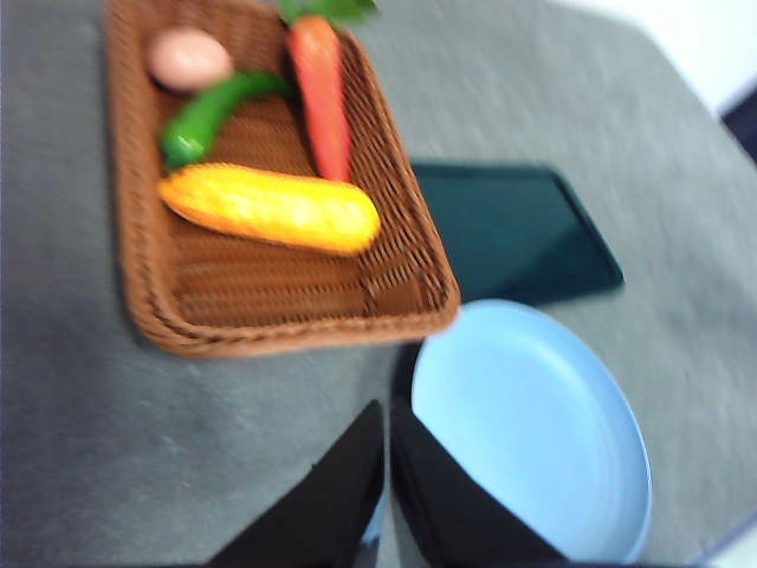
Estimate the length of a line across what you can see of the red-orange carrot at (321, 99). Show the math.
Physical size ≈ 3.3 cm
Edges: (303, 104), (343, 95)
Apparent size = √((343 - 303)² + (104 - 95)²) = 41 px
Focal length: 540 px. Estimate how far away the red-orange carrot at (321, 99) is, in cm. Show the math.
Depth = focal length · physical size / apparent size = 540 · 3.3 / 41 = 43.5 cm
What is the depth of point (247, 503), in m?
0.292
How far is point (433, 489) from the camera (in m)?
0.082
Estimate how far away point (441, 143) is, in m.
0.545
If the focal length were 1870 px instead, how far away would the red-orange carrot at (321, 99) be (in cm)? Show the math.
Depth = focal length · physical size / apparent size = 1870 · 3.3 / 41 = 150.5 cm
